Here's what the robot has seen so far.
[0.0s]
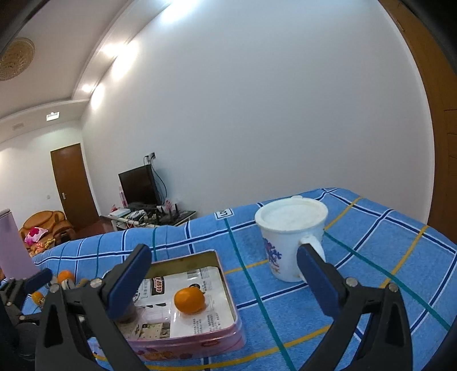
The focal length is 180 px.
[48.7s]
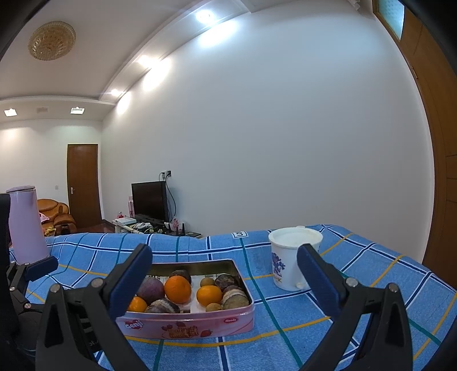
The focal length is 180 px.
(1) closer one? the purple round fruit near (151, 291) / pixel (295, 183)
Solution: purple round fruit near (151, 291)
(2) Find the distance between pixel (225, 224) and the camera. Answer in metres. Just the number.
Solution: 1.51
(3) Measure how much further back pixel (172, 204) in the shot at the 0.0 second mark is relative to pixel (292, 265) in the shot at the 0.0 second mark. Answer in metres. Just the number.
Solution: 1.61
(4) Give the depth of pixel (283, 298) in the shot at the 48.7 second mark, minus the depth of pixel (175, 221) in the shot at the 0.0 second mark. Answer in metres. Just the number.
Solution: -1.25
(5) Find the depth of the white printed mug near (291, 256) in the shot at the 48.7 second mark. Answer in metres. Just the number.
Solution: 0.25
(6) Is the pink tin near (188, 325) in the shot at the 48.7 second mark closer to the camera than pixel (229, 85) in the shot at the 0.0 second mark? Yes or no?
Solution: yes
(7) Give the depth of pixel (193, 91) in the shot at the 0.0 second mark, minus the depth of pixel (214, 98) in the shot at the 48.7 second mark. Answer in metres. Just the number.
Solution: -0.21
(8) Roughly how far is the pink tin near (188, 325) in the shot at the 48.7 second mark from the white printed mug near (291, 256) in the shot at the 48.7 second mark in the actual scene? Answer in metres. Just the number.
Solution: 0.18
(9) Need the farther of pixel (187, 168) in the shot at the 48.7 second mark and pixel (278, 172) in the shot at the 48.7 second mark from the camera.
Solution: pixel (187, 168) in the shot at the 48.7 second mark
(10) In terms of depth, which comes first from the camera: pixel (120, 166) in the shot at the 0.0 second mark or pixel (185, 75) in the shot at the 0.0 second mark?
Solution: pixel (185, 75) in the shot at the 0.0 second mark
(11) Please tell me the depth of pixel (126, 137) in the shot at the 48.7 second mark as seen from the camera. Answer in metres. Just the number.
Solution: 2.62
